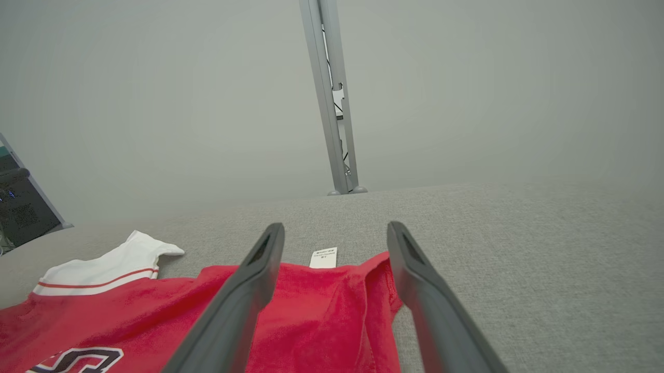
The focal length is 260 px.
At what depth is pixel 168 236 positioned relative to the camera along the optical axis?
0.361 m

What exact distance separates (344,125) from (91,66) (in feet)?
2.121

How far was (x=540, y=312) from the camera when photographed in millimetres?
173

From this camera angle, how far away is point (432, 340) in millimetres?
65

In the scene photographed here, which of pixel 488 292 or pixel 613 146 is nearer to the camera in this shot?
pixel 488 292

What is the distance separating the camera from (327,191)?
72.0 centimetres

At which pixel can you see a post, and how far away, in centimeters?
(330,103), 60.9 centimeters

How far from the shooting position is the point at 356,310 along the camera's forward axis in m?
0.160

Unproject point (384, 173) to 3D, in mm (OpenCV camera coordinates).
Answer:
(144, -93, 684)

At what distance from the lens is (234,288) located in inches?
2.87

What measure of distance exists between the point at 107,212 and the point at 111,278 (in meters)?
0.764

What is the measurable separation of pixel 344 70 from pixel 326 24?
3.79 inches

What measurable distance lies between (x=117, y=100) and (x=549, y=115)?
1049 millimetres

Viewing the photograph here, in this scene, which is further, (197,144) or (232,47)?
(197,144)

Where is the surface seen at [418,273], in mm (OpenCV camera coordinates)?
(28, 21, 81)

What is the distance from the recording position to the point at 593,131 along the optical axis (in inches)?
21.86

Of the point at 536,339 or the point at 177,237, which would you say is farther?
the point at 177,237

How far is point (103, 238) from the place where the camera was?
0.402 metres
